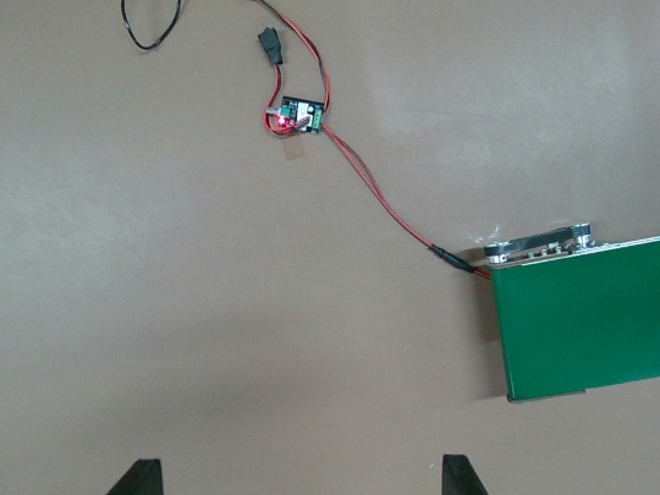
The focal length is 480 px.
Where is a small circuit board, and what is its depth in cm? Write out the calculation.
Location: (304, 113)
Opposite edges: (278, 110), (322, 119)
Size in pixels = sqrt((322 - 278)^2 + (119 - 110)^2) = 45 px
True size: about 5.0 cm
Depth = focal length * true size / size in pixels = 480 * 5.0 / 45 = 53.3 cm
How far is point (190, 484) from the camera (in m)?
0.634
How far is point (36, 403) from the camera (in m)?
0.629
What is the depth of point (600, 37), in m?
0.521
